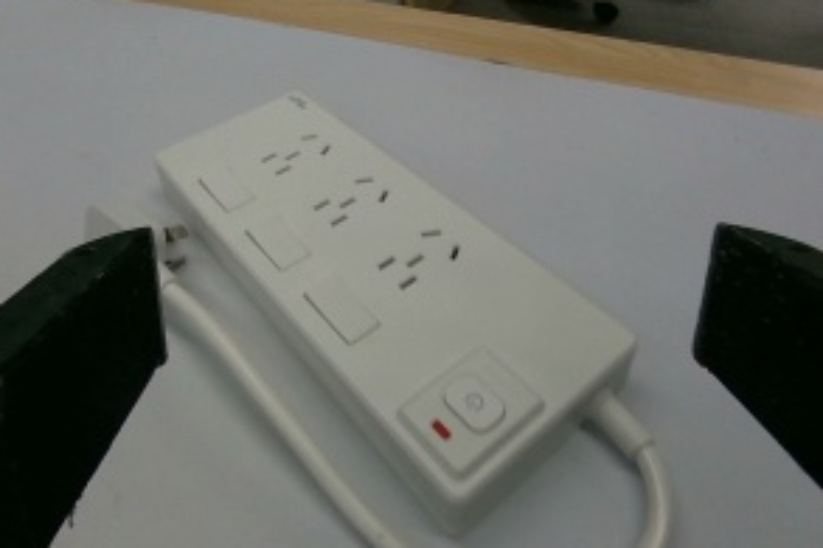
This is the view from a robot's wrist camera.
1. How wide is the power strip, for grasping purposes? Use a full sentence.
The width across the power strip works out to 86mm.
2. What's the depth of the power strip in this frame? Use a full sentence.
As far as I can tell, the power strip is 201mm from the camera.
